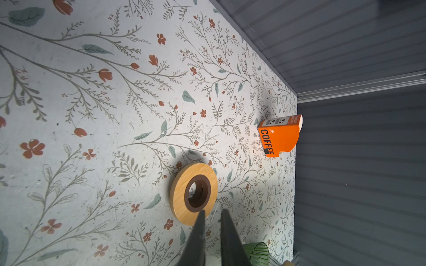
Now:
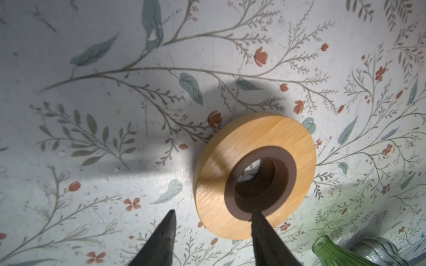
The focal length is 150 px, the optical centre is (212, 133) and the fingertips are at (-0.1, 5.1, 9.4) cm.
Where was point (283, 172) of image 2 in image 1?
[206, 188]
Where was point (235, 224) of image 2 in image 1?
[190, 214]
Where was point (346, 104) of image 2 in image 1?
[227, 163]
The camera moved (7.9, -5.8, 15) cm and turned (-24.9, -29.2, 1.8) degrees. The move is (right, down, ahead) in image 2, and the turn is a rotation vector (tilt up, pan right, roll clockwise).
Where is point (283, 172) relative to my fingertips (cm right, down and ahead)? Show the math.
Same point in image 1: (206, 188)
Lens distortion: small, but non-square pixels can throw off triangulation
Depth by eye ~ 11.8 cm
Right of the camera ~ 5.6 cm
Down from the camera ~ 2.9 cm
Offset = (right, down, depth) - fingertips = (5.6, 2.9, 11.8) - (-0.1, 5.1, 9.4) = (5.7, -2.2, 2.4) cm
Is that point where the fingertips would close? no
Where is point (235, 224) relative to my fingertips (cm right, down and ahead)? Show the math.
Same point in image 1: (190, 214)
Lens distortion: small
With the camera's turn undone = (190, 214) rotated by (24.9, 29.2, -1.8) degrees = (270, 143)
Shift in y = 143 - 224 = -81 px
Pixels from centre = 143 - 133 = 10 px
Depth = (focal length * move down - pixels from centre * move ahead) / shift = (150 * (-5.8) - 10 * 15) / (-81) = (-870 - 150) / (-81) = -1020 / (-81) = 12.6 cm
Right of the camera ~ 1.9 cm
Down from the camera ~ 7.2 cm
Offset = (right, down, depth) - fingertips = (1.9, 7.2, 12.6) - (-0.1, 5.1, 9.4) = (2.0, 2.1, 3.2) cm
Is that point where the fingertips would close? no
